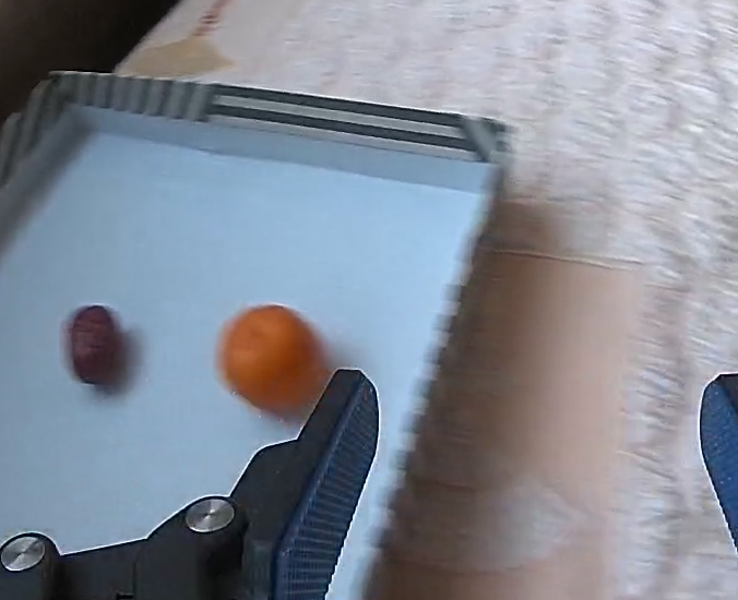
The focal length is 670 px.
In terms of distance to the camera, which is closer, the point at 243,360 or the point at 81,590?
the point at 81,590

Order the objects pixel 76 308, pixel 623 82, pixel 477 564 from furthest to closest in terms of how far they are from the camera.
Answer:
pixel 623 82 > pixel 76 308 > pixel 477 564

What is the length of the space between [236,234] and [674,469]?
0.18 metres

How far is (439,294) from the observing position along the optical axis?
0.23 m

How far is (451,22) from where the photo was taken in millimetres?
327

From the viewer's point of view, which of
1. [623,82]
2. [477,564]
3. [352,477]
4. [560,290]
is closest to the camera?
[352,477]

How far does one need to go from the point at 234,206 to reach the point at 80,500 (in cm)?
12.9

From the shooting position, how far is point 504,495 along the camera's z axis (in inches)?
7.32

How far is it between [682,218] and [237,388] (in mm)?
170

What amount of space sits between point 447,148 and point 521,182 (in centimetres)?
3.6

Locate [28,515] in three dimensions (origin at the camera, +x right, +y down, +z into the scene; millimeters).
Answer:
(-120, 74, 202)

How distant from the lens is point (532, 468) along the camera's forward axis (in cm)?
18.9

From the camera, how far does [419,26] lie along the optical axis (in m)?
0.33

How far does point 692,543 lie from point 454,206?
0.479 ft

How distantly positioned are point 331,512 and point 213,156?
0.723ft

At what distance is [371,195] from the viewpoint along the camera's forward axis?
0.847ft

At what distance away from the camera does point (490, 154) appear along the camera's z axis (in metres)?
0.23

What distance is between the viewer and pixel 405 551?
7.15 inches

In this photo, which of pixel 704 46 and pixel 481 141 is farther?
pixel 704 46

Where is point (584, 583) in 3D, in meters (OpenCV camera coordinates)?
(0.055, 0.079, 0.167)

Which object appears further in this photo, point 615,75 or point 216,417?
point 615,75

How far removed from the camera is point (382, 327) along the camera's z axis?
22.4 cm

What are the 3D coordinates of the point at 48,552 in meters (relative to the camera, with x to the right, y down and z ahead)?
(-0.044, 0.033, 0.078)
